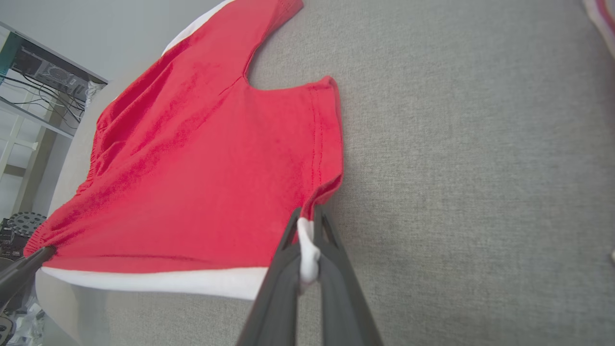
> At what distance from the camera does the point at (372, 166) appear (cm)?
I'd estimate 14.7cm.
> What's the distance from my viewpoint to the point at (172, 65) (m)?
Somewhere near 0.294m.
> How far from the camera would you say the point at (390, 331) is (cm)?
It's 12.2cm away.
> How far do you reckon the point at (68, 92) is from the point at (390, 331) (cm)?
That's roughly 175.0cm.
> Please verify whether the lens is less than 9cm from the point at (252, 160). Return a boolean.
false
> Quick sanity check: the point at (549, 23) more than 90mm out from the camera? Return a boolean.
true
